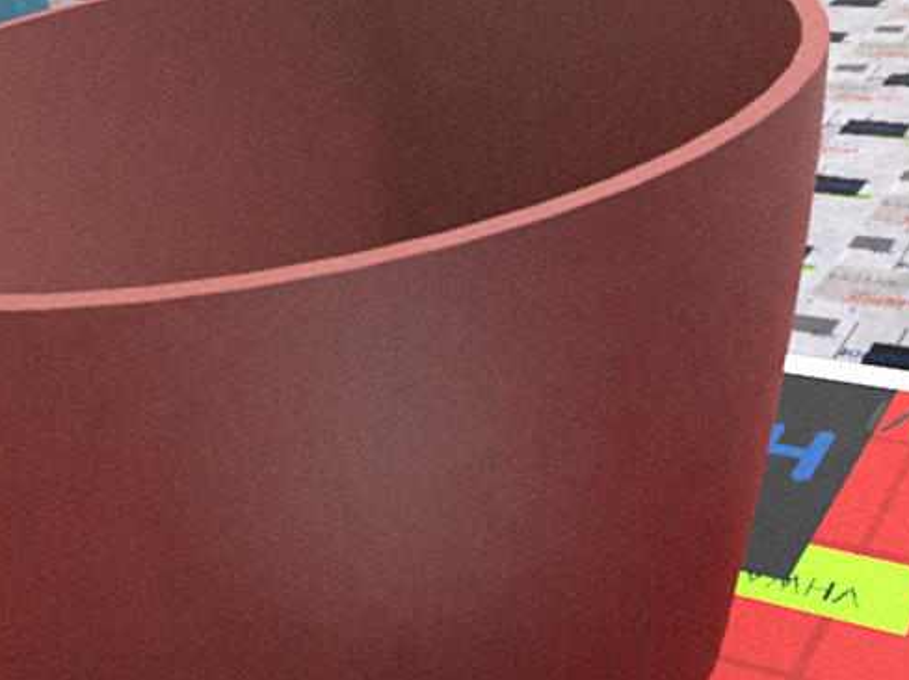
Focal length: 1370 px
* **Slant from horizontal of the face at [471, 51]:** 83 deg
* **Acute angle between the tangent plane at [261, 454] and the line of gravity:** 7 deg
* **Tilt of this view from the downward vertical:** 63 deg
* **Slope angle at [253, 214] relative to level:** 80 deg
